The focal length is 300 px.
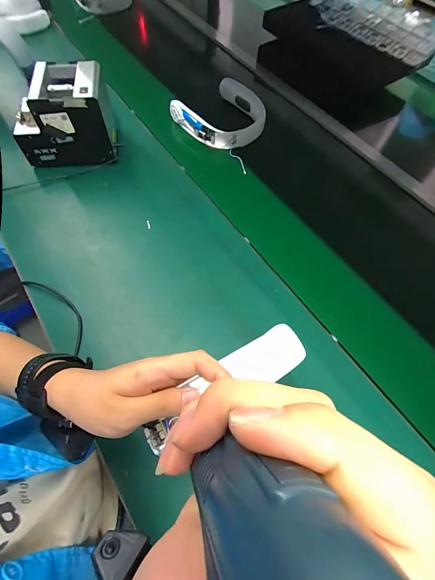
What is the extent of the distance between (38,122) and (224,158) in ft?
1.314

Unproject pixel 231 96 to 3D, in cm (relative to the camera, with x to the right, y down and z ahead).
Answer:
(4.0, -53.0, 80.9)

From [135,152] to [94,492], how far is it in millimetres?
665

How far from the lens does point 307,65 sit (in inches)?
41.89

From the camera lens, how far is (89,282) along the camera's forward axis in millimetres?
570

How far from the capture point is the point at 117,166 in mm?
669

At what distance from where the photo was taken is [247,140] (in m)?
0.725

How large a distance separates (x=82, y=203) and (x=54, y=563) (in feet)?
1.900

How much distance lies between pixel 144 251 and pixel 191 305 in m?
0.146

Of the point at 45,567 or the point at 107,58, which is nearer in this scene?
the point at 45,567

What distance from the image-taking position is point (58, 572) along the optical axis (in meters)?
0.306

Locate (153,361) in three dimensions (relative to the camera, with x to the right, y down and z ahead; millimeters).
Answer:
(-56, 63, 259)

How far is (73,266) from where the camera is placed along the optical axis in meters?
0.578

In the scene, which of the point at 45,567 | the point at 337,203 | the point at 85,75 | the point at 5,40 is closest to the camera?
the point at 45,567

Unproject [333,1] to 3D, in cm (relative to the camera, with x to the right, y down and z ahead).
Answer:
(36.7, -91.7, 94.0)

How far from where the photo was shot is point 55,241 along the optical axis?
589 millimetres

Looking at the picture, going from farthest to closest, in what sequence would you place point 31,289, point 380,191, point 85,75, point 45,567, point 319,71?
point 380,191 → point 319,71 → point 85,75 → point 31,289 → point 45,567

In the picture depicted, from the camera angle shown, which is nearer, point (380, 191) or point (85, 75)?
point (85, 75)

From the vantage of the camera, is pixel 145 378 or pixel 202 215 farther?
pixel 202 215

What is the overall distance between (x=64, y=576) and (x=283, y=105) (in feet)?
4.181

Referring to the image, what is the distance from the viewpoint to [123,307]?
0.561 m

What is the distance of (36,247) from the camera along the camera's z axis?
582mm

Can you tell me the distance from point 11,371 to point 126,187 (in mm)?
429
